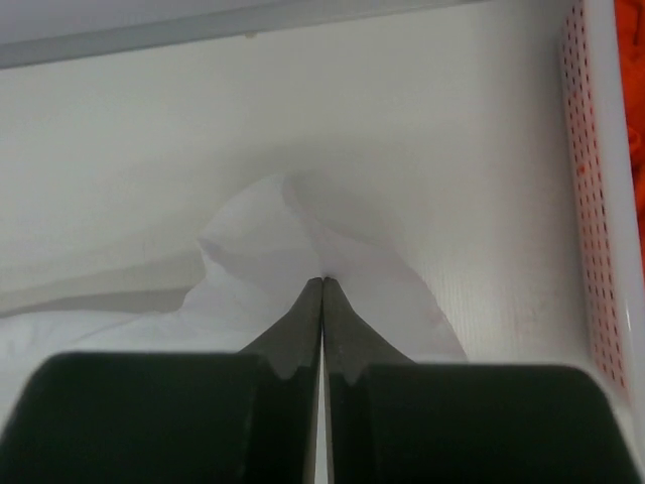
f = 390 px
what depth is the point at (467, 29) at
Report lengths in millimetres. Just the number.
317
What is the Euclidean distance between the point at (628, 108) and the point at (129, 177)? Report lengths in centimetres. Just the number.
36.8
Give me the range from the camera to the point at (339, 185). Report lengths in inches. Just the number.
12.6
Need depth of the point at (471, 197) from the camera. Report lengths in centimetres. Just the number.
31.1
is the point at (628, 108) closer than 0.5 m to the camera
Yes
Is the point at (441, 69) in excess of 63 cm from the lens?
No
